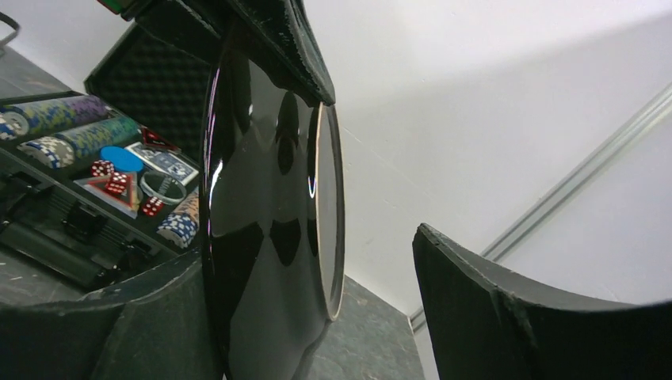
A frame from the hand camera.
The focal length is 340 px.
[INFO] sensor-to-point (x=112, y=113) distance: 505 millimeters
[INFO] est. distance point (x=524, y=221) to point (x=283, y=233): 701 millimeters
[INFO] 3D dist point (x=452, y=219) to point (x=586, y=28): 408 millimeters
